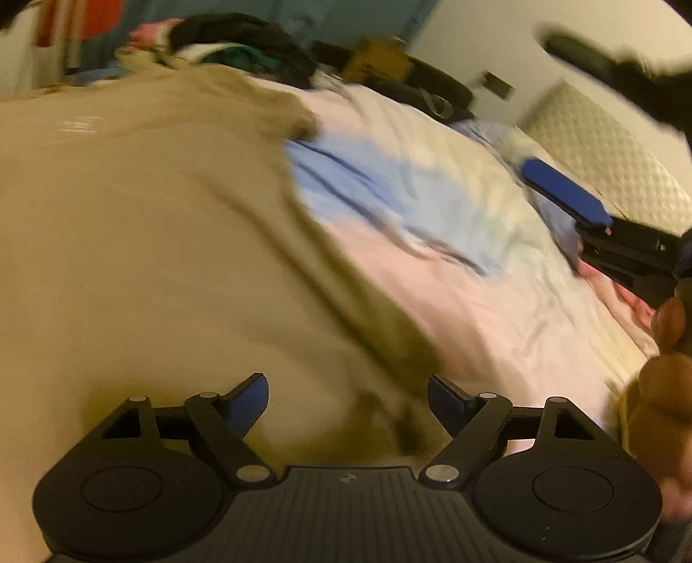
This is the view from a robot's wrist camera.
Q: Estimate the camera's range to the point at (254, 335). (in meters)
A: 0.175 m
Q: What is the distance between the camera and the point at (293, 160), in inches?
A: 12.5 in
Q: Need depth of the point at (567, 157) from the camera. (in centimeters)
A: 101.8 cm
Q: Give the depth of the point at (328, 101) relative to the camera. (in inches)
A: 18.1 in
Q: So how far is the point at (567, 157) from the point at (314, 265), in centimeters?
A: 136.4 cm
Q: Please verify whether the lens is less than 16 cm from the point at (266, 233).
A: no
